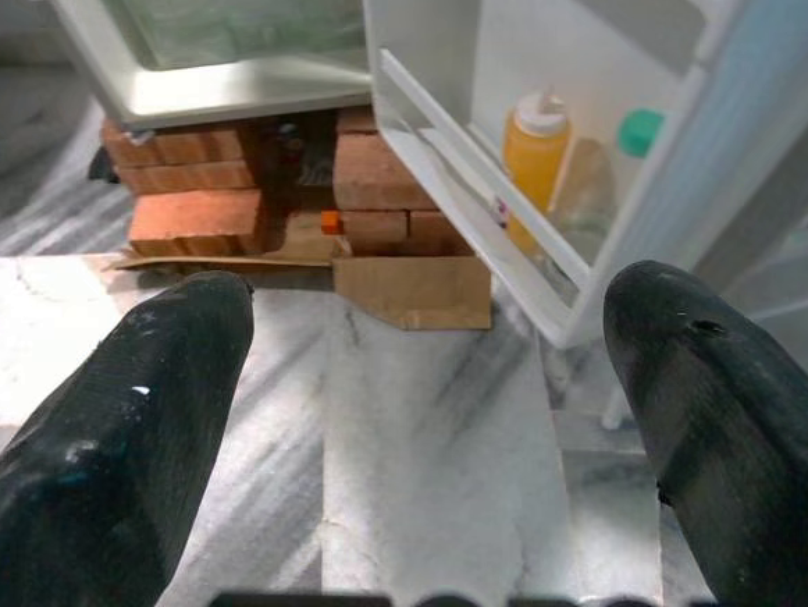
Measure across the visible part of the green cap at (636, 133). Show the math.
Actual span ≈ 3.3 cm
Edges: (627, 154), (647, 109)
Apparent span = √((647 - 627)² + (154 - 109)²) = 49 px
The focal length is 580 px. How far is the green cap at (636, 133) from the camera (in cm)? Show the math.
Distance from the camera = focal length × actual span / apparent span = 580 × 3.3 / 49 = 39.1 cm
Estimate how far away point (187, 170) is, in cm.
87.2
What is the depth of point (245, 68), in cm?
79.6
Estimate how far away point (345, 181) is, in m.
0.762
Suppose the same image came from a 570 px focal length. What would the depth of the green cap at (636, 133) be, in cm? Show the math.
Distance from the camera = focal length × actual span / apparent span = 570 × 3.3 / 49 = 38.4 cm
